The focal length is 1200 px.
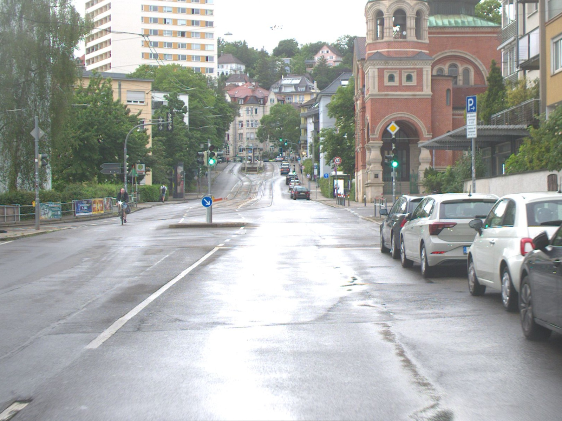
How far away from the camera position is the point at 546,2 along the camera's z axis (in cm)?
5097

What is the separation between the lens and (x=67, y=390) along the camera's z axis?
392 inches

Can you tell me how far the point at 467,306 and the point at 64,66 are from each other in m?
55.6

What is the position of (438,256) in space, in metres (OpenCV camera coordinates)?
(2.66, 0.78, 20.37)

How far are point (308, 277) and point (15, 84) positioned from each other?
160 feet

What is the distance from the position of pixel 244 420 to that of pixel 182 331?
17.2 feet

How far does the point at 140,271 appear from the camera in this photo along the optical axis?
946 inches

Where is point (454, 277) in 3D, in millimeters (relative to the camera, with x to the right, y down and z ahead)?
(2918, 1116, 20230)

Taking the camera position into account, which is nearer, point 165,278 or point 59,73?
point 165,278

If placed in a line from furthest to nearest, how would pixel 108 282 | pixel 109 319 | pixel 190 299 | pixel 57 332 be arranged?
pixel 108 282
pixel 190 299
pixel 109 319
pixel 57 332

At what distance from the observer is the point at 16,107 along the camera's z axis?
67.3 m

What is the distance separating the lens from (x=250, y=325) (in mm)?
14554

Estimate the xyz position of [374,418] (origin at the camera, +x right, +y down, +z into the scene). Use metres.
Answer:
(0.69, 1.52, 8.89)

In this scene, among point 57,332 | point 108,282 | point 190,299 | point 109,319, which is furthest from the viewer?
point 108,282

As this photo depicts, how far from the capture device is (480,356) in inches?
470

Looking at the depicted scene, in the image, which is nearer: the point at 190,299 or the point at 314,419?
the point at 314,419

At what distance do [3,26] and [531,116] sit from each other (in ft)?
116

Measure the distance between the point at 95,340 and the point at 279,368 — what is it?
2829 millimetres

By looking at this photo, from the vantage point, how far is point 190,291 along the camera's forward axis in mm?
19253

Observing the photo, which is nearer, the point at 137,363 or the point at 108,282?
the point at 137,363

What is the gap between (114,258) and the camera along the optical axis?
28558mm

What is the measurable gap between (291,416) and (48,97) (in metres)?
63.1

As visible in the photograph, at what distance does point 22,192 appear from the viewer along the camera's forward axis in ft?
219
